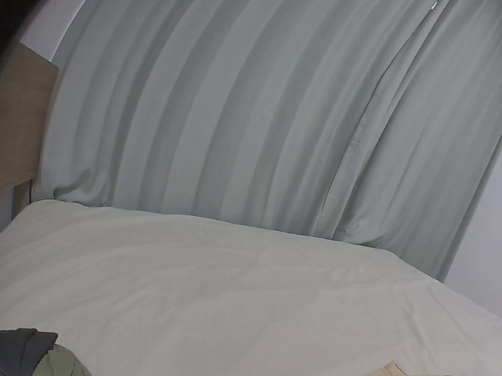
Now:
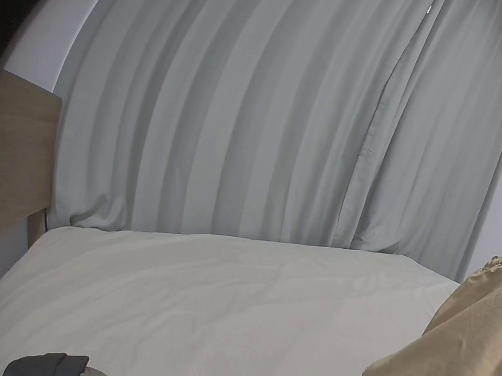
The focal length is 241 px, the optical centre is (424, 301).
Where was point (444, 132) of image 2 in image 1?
[437, 130]
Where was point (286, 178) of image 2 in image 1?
[272, 163]
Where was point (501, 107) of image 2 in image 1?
[496, 110]
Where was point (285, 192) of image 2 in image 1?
[270, 177]
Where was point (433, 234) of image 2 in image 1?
[418, 230]
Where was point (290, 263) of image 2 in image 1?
[268, 250]
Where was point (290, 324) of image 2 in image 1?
[261, 312]
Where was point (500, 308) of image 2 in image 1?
moved
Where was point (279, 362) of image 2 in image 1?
[247, 350]
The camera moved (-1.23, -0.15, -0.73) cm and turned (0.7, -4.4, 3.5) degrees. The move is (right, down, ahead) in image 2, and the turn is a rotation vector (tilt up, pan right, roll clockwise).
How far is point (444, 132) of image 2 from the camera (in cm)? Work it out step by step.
In image 1: (437, 130)
Lens distortion: too large to triangulate
Estimated depth ≈ 141.9 cm
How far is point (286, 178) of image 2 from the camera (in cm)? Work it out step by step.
In image 1: (272, 163)
Lens distortion: too large to triangulate
Estimated depth ≈ 93.9 cm
